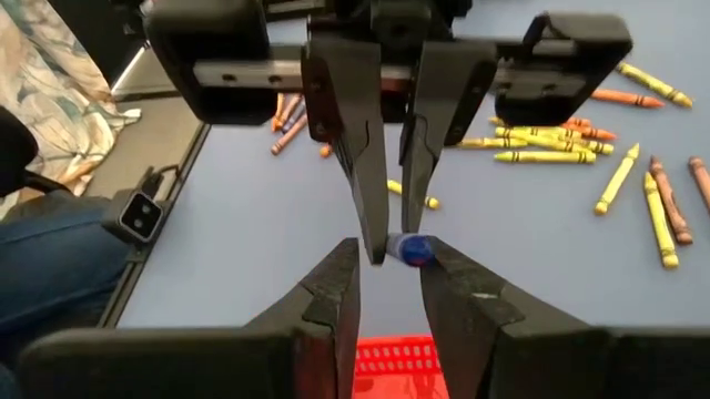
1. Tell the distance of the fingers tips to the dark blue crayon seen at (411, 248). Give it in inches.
0.8 in
